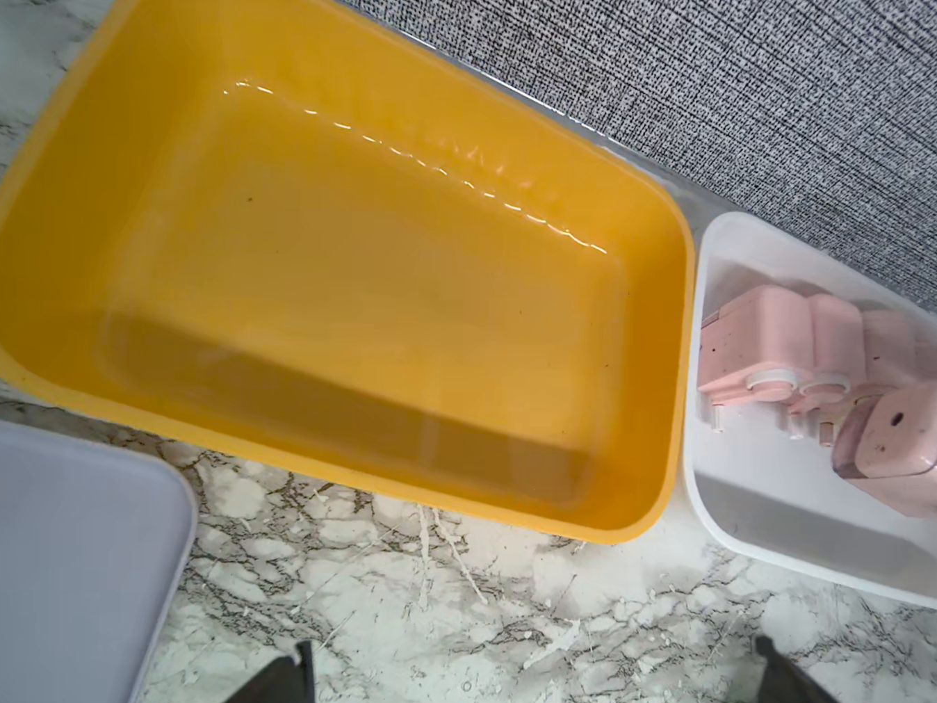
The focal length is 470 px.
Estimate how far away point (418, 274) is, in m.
0.32
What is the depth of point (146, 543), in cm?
24.0
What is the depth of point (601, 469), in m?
0.34
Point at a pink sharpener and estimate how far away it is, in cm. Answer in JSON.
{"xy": [931, 450], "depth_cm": 24.4}
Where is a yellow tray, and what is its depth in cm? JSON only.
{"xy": [301, 259], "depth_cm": 29.7}
